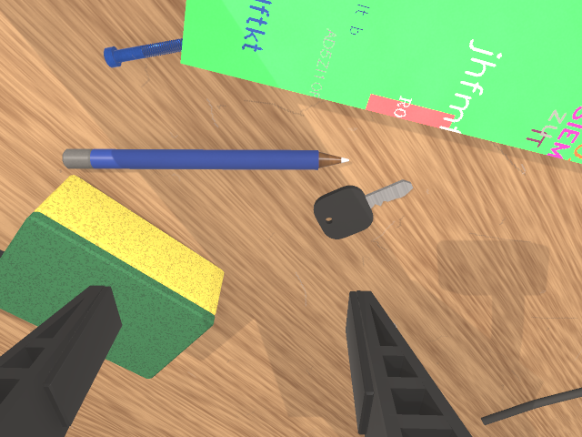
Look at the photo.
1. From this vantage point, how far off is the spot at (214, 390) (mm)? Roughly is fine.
292 mm
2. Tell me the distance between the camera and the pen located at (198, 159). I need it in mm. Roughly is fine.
183 mm
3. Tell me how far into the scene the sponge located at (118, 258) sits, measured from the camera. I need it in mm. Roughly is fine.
182 mm
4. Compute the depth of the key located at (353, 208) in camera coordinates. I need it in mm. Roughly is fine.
204 mm
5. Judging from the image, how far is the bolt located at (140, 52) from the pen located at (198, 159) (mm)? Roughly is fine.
49 mm
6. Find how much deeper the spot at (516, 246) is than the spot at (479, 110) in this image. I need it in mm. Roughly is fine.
56 mm
